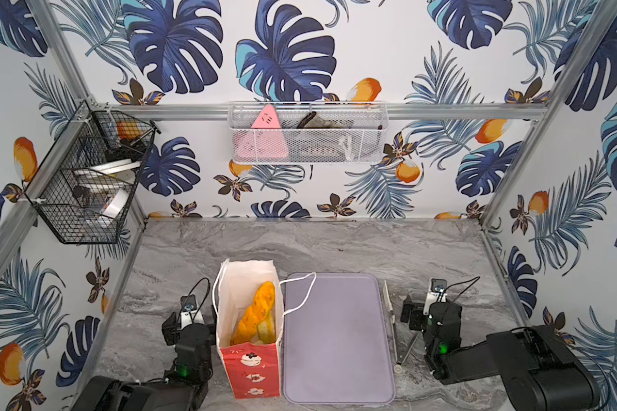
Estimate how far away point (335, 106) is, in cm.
95.2
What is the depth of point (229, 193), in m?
1.19
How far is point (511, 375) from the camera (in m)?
0.51
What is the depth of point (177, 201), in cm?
122.0
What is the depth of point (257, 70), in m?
0.88
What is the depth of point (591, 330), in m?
0.82
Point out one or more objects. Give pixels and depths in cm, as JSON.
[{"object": "dark items in mesh basket", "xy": [316, 137], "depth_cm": 96.0}, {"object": "black wire basket", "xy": [86, 188], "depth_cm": 82.5}, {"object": "metal items in black basket", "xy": [103, 188], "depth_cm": 83.4}, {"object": "pink triangular item", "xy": [264, 140], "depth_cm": 88.5}]
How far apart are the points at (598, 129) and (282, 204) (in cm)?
83.5
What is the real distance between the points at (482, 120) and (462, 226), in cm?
35.6
